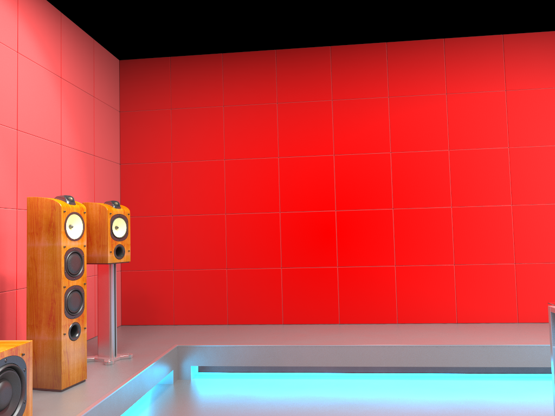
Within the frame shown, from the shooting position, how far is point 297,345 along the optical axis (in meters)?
3.46

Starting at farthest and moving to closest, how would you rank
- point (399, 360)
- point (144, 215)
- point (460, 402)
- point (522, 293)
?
point (144, 215), point (522, 293), point (399, 360), point (460, 402)

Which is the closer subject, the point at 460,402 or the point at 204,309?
the point at 460,402

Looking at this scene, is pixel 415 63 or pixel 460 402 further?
pixel 415 63

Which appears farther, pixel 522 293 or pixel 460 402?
pixel 522 293

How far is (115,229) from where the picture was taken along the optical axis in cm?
320

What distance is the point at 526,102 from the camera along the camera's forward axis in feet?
13.6

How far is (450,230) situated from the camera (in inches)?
164

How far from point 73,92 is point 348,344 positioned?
9.25 feet

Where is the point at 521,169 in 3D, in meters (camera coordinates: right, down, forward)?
(2.10, -0.33, 4.13)

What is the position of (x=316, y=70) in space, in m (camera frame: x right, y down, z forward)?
(0.35, -1.25, 4.37)

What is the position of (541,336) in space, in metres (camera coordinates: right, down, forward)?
(1.94, 0.95, 3.54)

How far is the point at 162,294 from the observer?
14.5 feet

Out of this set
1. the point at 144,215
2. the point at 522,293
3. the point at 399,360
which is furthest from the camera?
the point at 144,215

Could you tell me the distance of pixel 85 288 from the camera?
2744 millimetres

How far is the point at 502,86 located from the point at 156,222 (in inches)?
130

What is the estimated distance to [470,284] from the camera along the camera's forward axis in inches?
162

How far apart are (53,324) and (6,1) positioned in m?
2.00

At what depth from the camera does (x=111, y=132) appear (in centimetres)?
437

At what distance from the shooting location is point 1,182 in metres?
2.87

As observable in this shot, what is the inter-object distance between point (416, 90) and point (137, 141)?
259 centimetres

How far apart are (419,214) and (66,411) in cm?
309

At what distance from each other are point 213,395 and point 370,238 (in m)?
1.90
